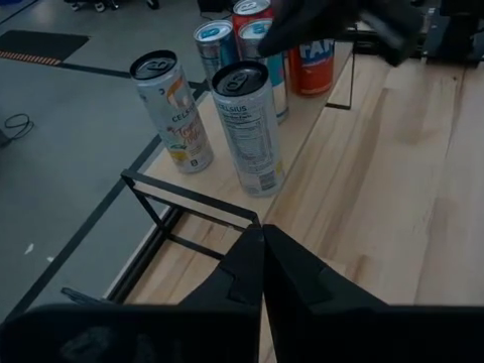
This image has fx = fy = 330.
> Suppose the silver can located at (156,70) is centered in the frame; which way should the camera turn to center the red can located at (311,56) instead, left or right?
right
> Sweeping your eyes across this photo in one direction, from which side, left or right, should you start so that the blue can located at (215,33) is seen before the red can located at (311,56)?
left
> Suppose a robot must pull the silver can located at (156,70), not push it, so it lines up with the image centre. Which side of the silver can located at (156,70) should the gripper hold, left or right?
right
